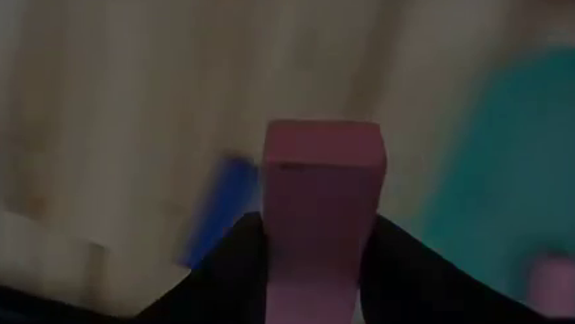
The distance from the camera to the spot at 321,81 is twenty-three centimetres.
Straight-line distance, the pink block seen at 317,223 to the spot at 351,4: sixteen centimetres.
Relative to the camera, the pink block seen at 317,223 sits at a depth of nine centimetres.
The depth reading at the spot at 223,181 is twenty-four centimetres.
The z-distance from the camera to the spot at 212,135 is twenty-four centimetres.
